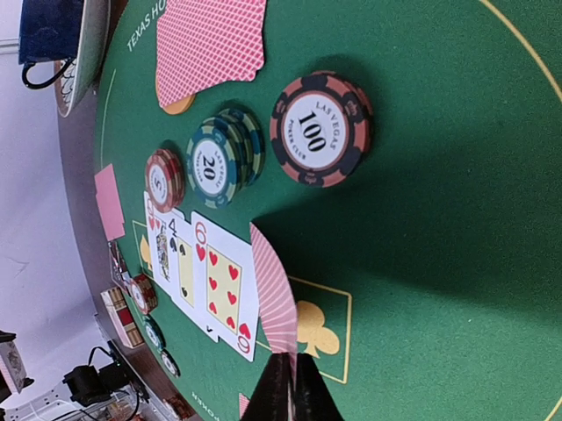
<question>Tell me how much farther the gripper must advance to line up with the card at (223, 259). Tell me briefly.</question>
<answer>About 8.0 cm along the axis.</answer>
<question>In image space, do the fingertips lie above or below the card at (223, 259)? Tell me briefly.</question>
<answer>In the photo, the fingertips are below the card at (223, 259).</answer>
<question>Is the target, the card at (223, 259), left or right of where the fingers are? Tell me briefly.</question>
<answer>Left, judging by the image.</answer>
